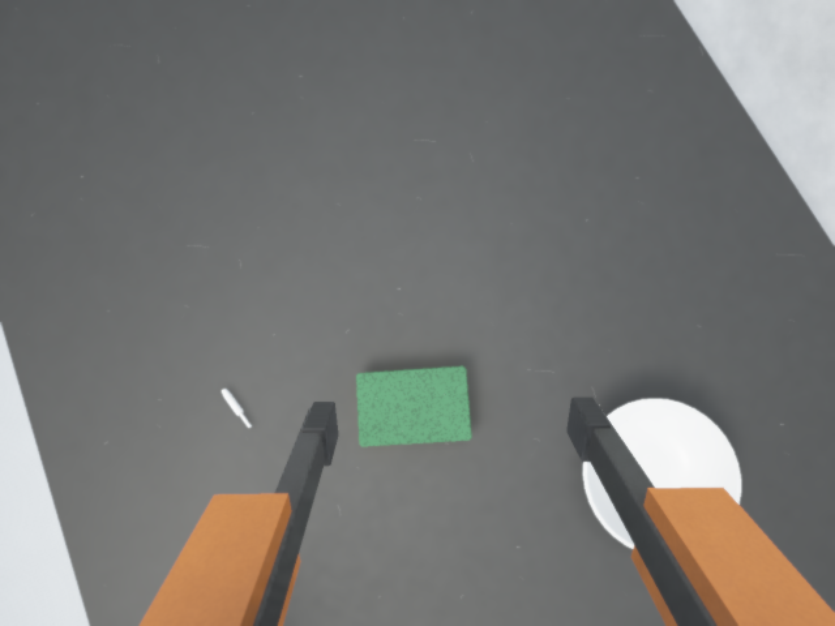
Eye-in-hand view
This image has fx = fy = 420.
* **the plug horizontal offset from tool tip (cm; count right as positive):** -20.7
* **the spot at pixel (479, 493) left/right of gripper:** right
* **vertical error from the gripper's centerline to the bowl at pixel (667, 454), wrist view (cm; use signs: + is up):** -20.5
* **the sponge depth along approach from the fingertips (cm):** 23.5
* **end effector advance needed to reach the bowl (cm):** 21.7
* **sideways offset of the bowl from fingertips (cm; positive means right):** +23.8
